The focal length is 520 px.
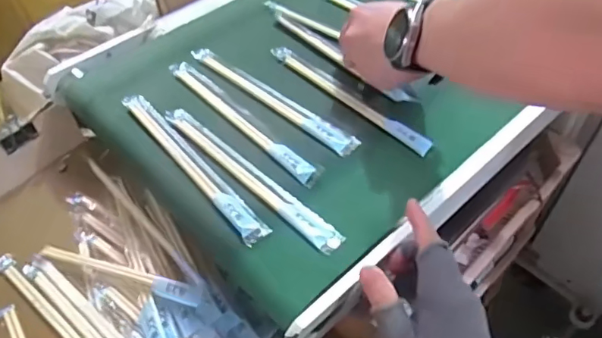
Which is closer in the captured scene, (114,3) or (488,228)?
(488,228)

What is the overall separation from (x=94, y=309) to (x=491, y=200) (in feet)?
1.430

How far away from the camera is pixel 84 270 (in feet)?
1.797

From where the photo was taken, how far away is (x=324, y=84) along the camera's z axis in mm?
566

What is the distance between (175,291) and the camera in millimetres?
485

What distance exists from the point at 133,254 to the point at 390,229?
0.269 metres

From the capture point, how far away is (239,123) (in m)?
0.524

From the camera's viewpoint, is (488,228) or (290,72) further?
(488,228)

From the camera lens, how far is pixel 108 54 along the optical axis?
0.623m

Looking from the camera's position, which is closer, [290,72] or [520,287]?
[290,72]

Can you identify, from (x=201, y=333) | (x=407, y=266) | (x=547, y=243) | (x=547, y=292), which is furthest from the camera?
(x=547, y=292)

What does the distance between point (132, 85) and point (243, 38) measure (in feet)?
0.470

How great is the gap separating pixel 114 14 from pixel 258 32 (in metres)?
0.429

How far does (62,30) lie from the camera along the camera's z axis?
0.902 m

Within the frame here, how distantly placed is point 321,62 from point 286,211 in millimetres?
221

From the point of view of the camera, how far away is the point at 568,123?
0.722 m

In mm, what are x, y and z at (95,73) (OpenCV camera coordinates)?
(-234, -108, 588)

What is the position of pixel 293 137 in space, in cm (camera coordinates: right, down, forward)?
(-0.7, -3.1, 51.5)

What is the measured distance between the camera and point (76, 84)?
577 millimetres

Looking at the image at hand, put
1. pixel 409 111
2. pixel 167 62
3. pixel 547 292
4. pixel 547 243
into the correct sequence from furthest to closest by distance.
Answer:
1. pixel 547 292
2. pixel 547 243
3. pixel 167 62
4. pixel 409 111

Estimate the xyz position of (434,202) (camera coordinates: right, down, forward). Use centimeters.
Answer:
(12.0, 3.0, 46.7)

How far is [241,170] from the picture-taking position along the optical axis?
0.485 meters

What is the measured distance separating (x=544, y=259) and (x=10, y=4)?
118.4 centimetres
